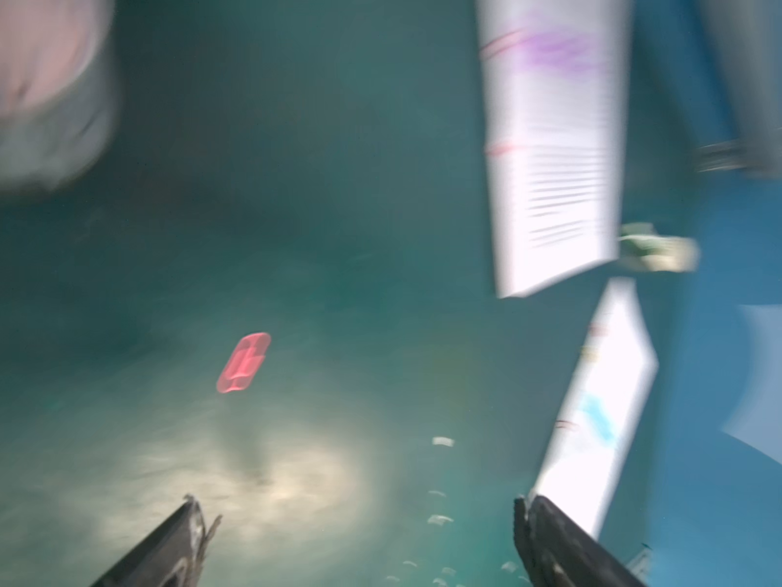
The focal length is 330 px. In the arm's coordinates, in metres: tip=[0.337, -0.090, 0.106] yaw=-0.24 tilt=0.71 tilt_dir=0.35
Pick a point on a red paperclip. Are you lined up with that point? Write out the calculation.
Red paperclip: pixel (249, 353)
Going straight down, the gripper lands at: (260, 410)
Gap right in the image ≈ -0.005 m
Gap up in the image ≈ 0.029 m
Image right, in the arm's axes = (cos(yaw), sin(yaw)) = (cos(-0.24), sin(-0.24)) = (0.971, -0.238)
Image up, in the arm's axes = (-sin(yaw), cos(yaw)) = (0.238, 0.971)
Move = gap right × image right + gap up × image up = -0.005 × (0.971, -0.238) + 0.029 × (0.238, 0.971) = (0.002, 0.029) m
Goal = tip + move = (0.337, -0.090) + (0.002, 0.029) = (0.339, -0.061) m
Length of the move = √(0.002² + 0.029²) = 0.029 m
Lined up (within 0.02 m)? 0.029 ≥ 0.02, so no
